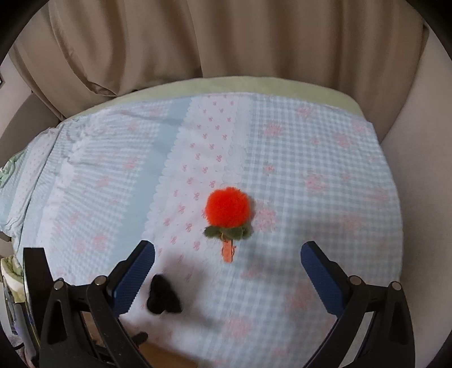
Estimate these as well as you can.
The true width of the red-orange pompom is 2.7 inches.
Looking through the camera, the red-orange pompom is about 9.9 inches away.
